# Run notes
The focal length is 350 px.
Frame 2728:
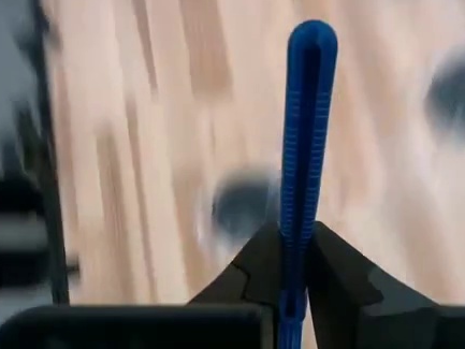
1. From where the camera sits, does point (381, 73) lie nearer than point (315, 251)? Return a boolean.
false
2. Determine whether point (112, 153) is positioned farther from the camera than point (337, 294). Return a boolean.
true
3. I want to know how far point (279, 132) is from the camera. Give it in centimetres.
38.2 cm
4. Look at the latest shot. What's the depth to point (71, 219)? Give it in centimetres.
42.6 cm
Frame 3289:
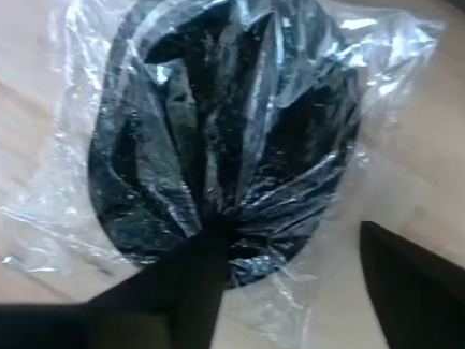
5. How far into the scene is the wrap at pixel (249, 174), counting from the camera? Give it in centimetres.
9.1 cm
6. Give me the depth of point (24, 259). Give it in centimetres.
11.4 cm
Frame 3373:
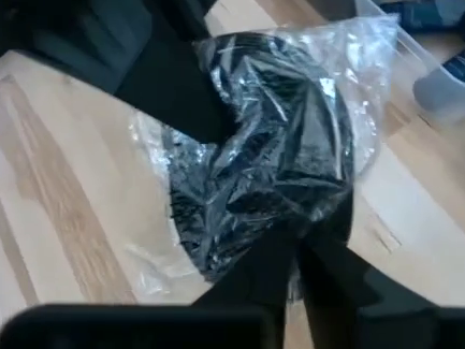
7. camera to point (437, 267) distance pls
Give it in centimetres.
25.7 cm
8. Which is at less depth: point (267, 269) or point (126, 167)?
point (267, 269)
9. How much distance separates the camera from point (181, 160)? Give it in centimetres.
13.0 cm
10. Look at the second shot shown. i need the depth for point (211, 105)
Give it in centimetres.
9.0 cm
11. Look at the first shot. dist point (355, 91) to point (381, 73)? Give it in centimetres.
3.3 cm
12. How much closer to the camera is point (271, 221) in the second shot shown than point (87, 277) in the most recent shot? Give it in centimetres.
25.3 cm
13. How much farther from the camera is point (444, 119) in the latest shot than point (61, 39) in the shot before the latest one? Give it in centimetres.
18.1 cm
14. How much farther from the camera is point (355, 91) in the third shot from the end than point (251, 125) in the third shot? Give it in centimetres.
24.9 cm
